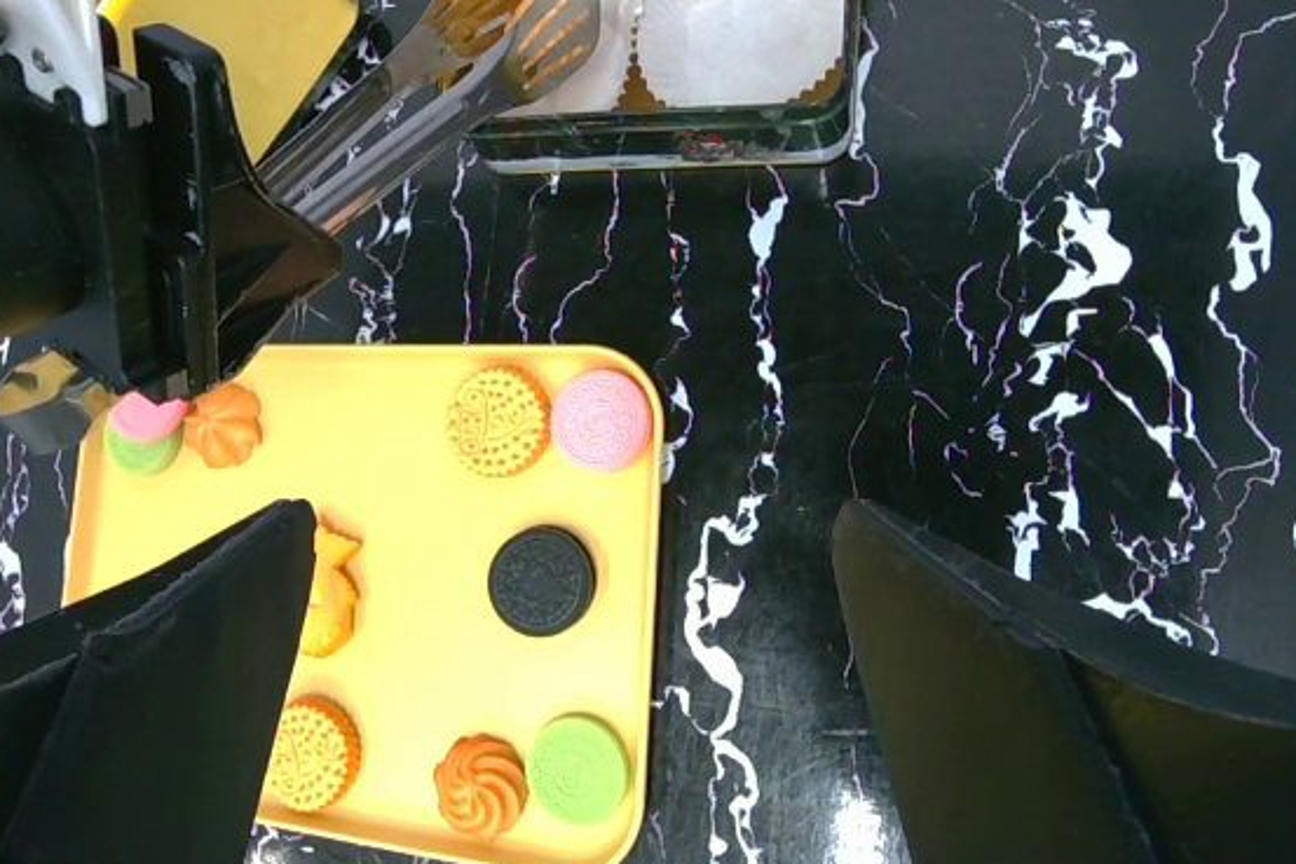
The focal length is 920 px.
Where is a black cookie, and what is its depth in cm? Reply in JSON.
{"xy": [542, 581], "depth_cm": 38.6}
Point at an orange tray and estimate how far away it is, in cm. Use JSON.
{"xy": [434, 673], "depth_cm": 40.8}
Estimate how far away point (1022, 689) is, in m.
0.086
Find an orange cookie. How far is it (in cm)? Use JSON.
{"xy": [319, 755], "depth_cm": 40.8}
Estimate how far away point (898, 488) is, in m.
0.363
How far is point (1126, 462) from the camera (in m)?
0.339
